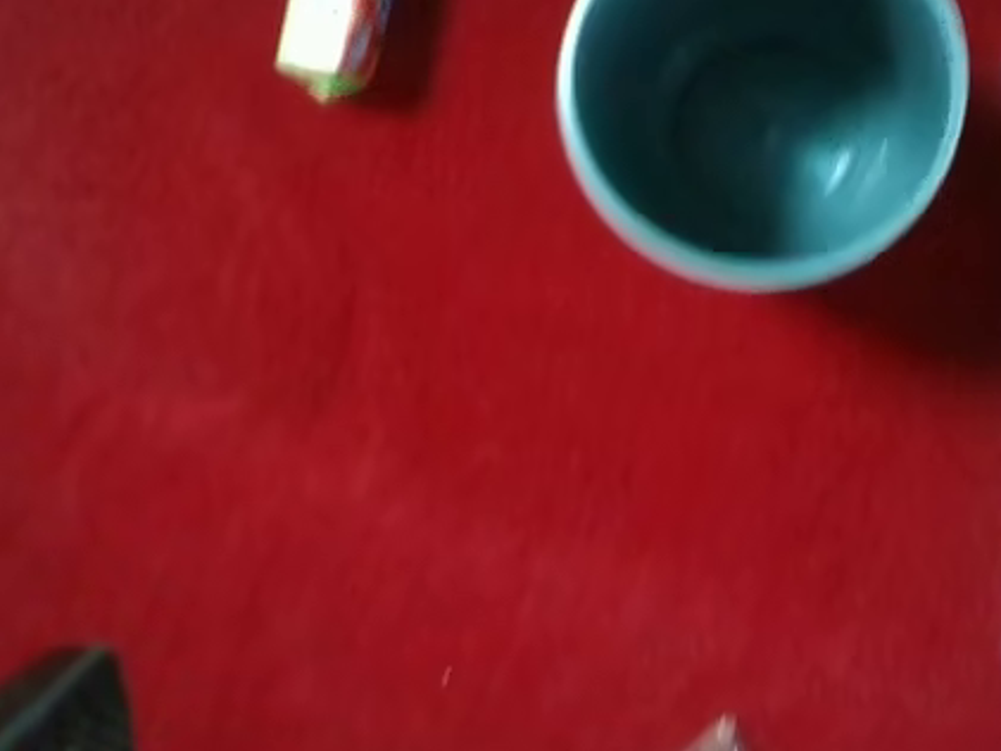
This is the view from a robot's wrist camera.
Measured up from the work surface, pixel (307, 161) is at 0.0 centimetres.
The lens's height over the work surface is 37.2 centimetres.
